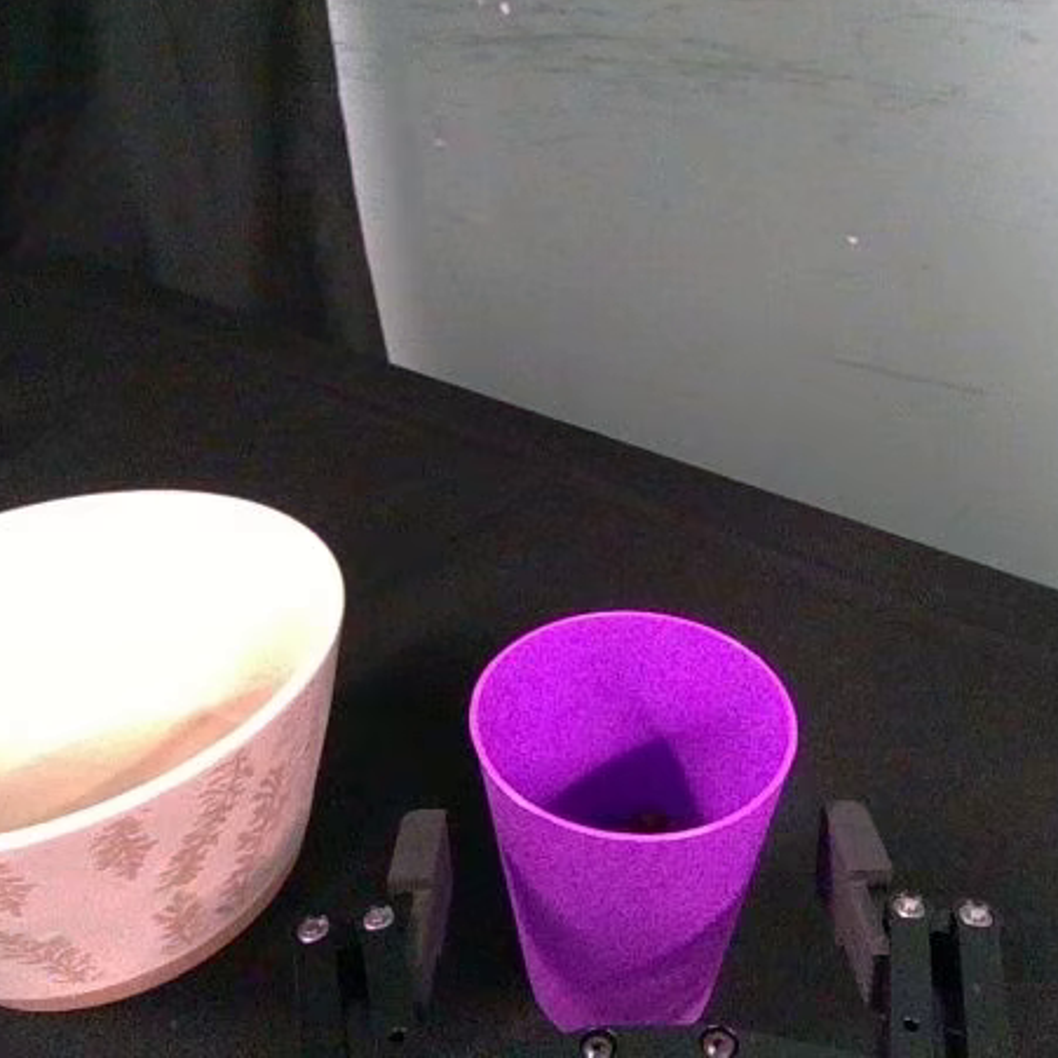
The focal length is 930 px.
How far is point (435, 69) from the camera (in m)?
0.830
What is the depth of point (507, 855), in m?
0.180
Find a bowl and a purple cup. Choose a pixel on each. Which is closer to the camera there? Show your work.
Bowl: at (80, 688), depth: about 27.4 cm
Purple cup: at (632, 730), depth: about 21.6 cm
Depths: 21.6 < 27.4
Answer: purple cup
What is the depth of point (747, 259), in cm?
71.2
